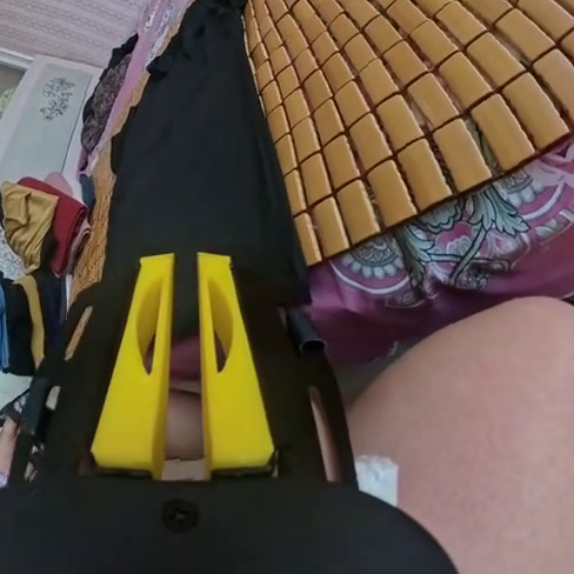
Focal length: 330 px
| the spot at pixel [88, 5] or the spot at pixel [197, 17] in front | the spot at pixel [197, 17] |
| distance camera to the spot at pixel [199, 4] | 51.0 cm |
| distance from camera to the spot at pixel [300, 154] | 25.8 cm |
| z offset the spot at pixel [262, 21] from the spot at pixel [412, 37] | 14.6 cm |
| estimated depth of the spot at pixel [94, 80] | 163.9 cm |
